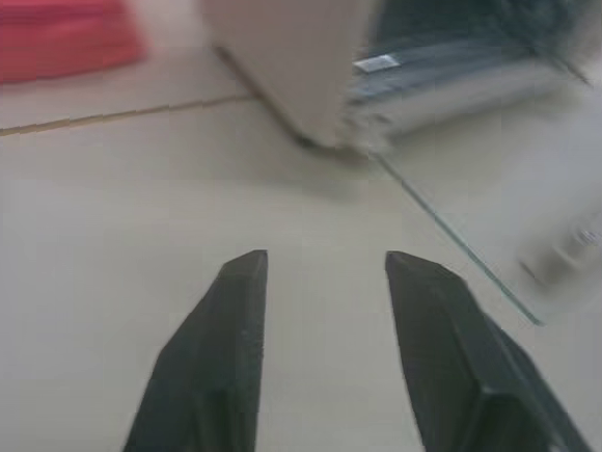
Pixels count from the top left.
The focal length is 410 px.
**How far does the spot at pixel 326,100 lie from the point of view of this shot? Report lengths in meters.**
0.230 m

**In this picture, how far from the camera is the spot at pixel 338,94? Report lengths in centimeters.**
22.3 cm

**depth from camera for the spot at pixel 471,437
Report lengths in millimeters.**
60 mm

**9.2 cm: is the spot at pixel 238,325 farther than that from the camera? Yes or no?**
no

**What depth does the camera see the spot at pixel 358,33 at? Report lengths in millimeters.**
199 mm

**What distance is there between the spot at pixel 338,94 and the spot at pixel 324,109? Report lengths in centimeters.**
1.5 cm

